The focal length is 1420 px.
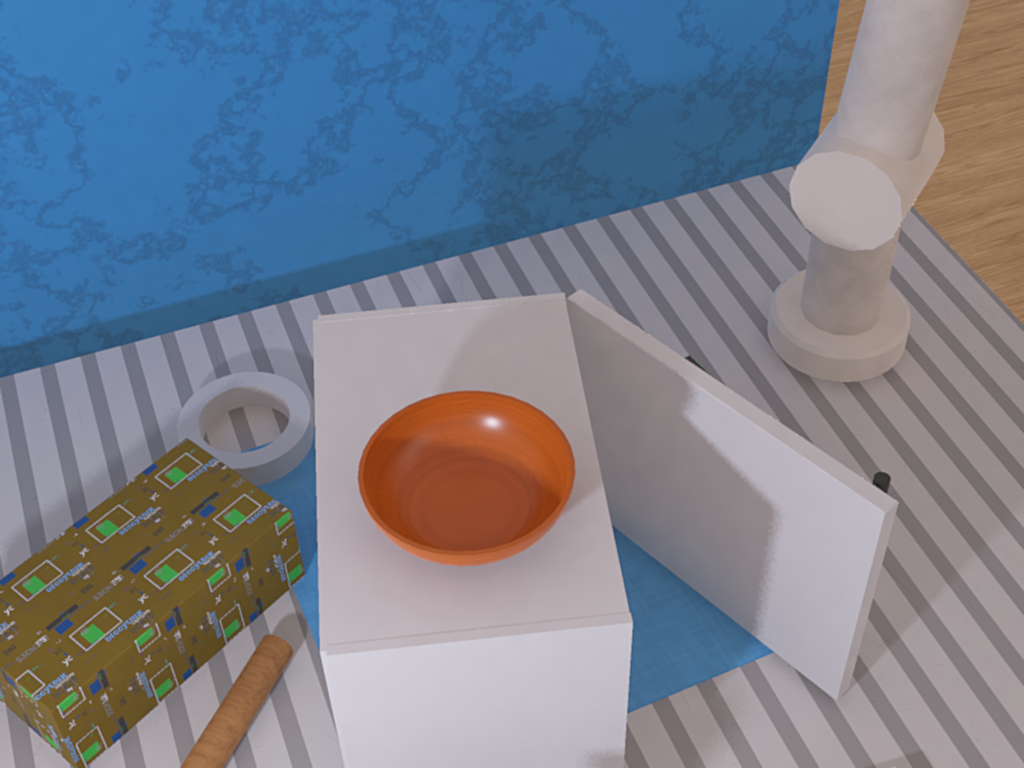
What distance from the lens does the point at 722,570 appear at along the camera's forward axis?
3.368 feet

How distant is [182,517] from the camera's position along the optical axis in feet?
3.390

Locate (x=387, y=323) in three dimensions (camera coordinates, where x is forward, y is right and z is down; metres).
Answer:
(0.980, -0.086, -0.042)

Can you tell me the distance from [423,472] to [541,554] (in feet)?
0.306

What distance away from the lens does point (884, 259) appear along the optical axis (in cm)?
116.2

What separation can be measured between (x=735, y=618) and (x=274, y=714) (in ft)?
1.120

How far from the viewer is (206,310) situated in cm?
140.6

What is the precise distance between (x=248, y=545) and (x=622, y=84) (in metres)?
0.641

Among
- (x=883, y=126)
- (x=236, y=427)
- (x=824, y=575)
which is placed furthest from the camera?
(x=236, y=427)

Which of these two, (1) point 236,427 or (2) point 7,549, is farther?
(1) point 236,427

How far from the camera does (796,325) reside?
122.6cm

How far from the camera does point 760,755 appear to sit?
979mm

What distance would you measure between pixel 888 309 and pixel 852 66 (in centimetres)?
26.0

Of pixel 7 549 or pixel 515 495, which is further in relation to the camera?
pixel 7 549

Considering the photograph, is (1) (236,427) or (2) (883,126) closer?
(2) (883,126)

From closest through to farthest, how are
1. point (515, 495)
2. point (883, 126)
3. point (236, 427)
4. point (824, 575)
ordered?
point (515, 495) < point (824, 575) < point (883, 126) < point (236, 427)

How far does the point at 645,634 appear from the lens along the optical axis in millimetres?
1048

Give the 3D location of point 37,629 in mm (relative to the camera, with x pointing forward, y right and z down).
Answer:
(968, -323, 167)

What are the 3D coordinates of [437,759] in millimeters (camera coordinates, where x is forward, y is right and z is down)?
(884, -46, 234)

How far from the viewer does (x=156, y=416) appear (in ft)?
3.993

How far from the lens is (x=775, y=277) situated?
1.322 meters

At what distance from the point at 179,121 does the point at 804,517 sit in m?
0.667

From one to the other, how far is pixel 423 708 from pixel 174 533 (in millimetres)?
277
